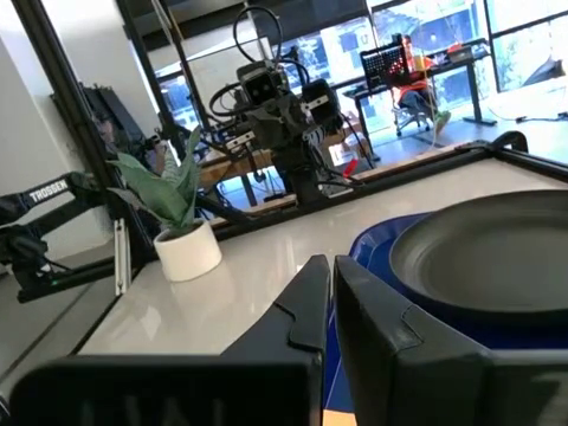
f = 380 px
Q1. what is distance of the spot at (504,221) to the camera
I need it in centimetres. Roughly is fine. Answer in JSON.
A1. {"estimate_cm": 46}

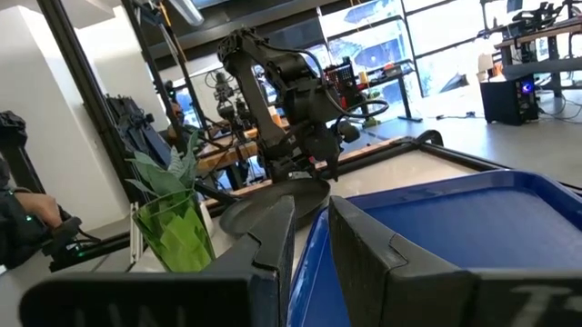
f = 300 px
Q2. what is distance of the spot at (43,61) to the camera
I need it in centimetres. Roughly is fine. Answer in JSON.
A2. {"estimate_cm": 314}

